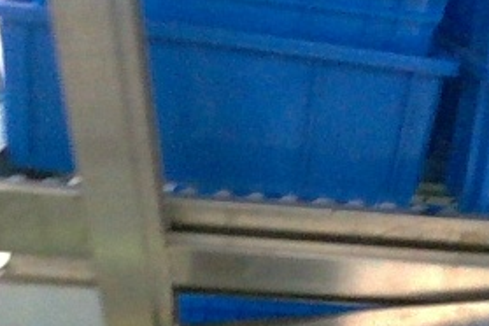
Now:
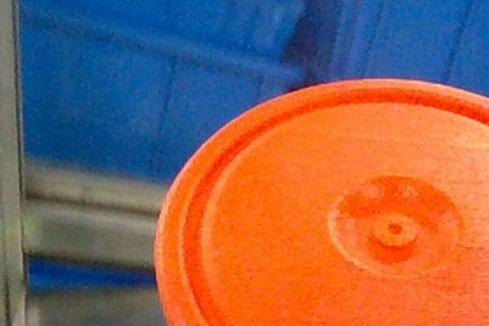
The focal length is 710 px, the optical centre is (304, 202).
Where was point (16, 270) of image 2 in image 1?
[167, 305]
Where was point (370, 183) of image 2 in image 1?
moved
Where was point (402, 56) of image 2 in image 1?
out of view
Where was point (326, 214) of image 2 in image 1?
moved
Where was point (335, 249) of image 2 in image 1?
moved
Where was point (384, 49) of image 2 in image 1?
out of view
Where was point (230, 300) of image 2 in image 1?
moved
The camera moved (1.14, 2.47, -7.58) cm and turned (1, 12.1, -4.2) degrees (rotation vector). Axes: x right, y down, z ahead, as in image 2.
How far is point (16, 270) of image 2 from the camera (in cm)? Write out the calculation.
Match in image 1: (167, 305)
Lens distortion: small
Without the rotation = (167, 305) rotated by (-1, -12.1, 4.2) degrees = (-7, 308)
Shift in y = 308 - 270 = 38 px
Pixels from centre = 308 - 202 = 106 px
Depth = (focal length · move down - pixels from centre · move ahead) / shift = (710 · 2.47 - 106 · (-7.58)) / 38 = (1753.7 - (-803.48)) / 38 = 2557.18 / 38 = 67.3 cm
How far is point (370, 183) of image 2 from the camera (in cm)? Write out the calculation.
Match in image 1: it moved, so can't triangulate
Estimated depth ≈ 7.2 cm
